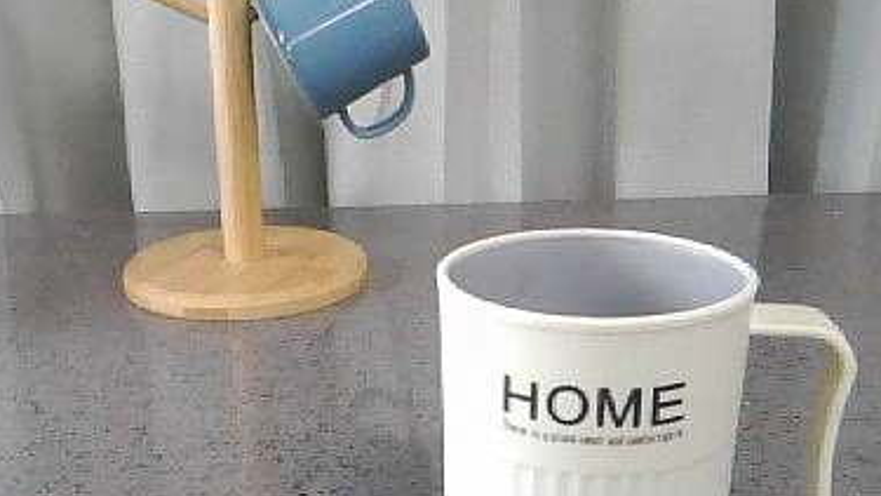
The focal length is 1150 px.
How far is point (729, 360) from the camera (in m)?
0.290
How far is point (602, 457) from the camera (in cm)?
28.9
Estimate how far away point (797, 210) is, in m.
0.709
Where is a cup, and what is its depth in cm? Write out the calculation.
Pixel: (600, 436)
Edges: (445, 444), (837, 430)
Size in pixels = √((837 − 445)² + (444 − 430)²) = 392 px
Physical size ≈ 10.3 cm
Depth = focal length × physical size ÷ size in pixels = 1150 × 10.3 ÷ 392 = 30.2 cm
